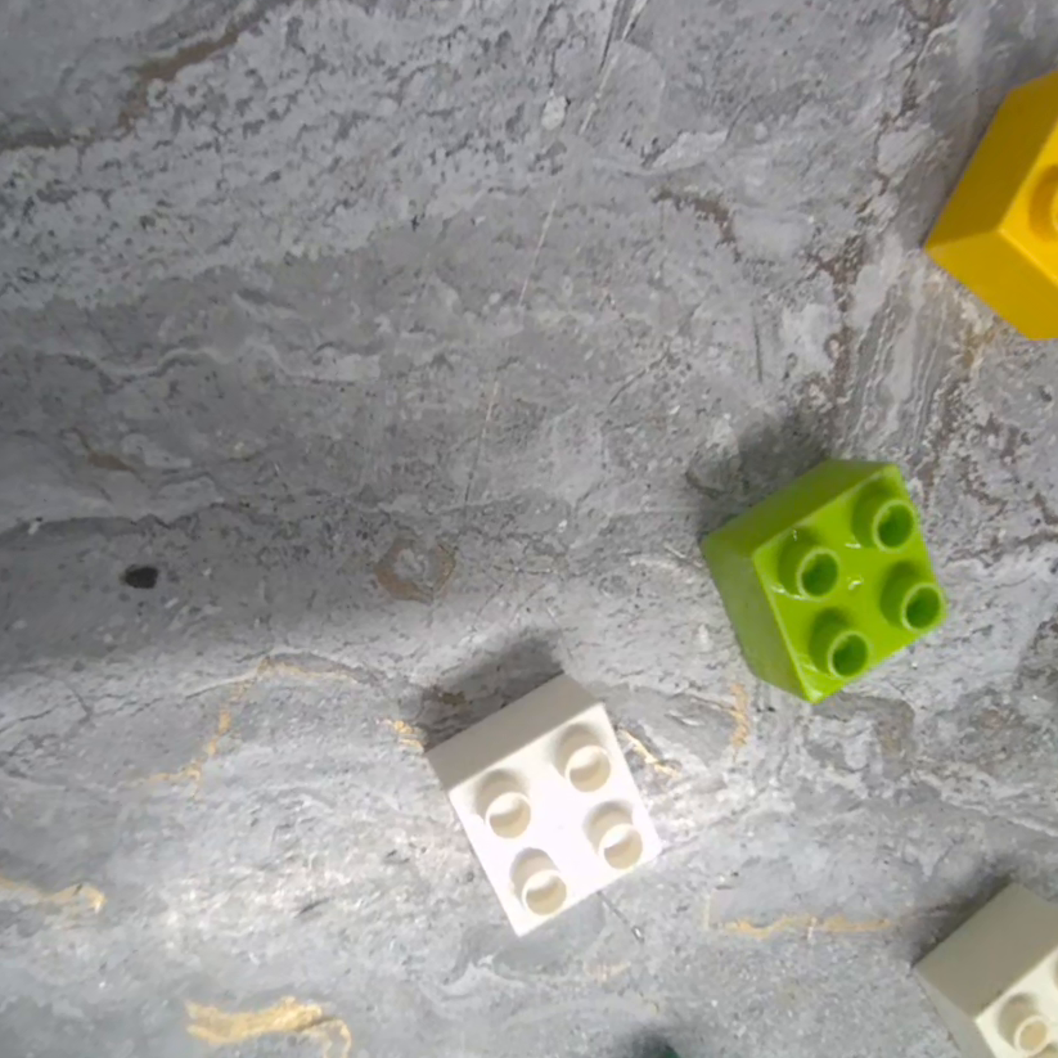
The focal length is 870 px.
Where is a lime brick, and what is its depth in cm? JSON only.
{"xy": [818, 564], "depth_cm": 15.6}
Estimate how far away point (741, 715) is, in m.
0.183
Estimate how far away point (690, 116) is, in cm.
15.5
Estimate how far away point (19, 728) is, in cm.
15.6
